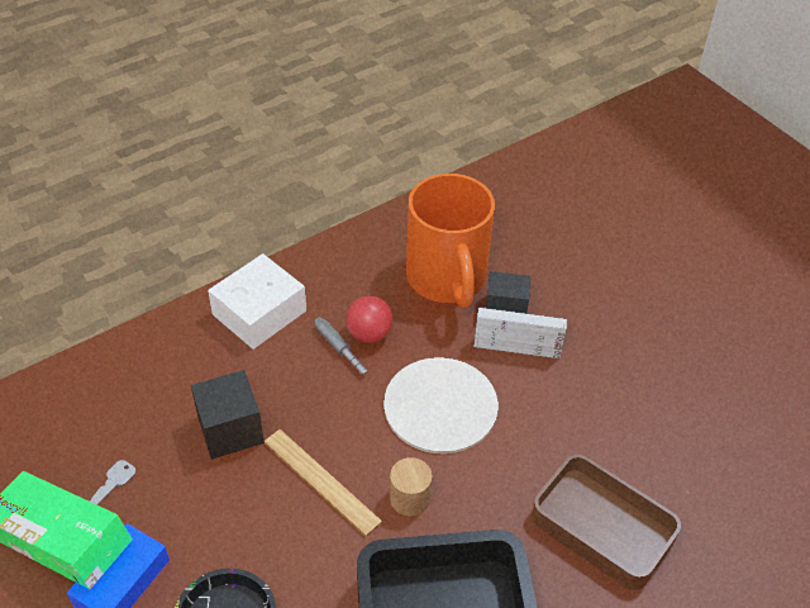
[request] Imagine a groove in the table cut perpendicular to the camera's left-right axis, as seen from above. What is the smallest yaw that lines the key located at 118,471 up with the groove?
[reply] 33 degrees
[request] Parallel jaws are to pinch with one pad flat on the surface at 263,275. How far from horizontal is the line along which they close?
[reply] 89 degrees
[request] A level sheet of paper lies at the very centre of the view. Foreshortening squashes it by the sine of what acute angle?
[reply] 49 degrees
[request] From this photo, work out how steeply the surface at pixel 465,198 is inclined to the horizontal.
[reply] 90 degrees
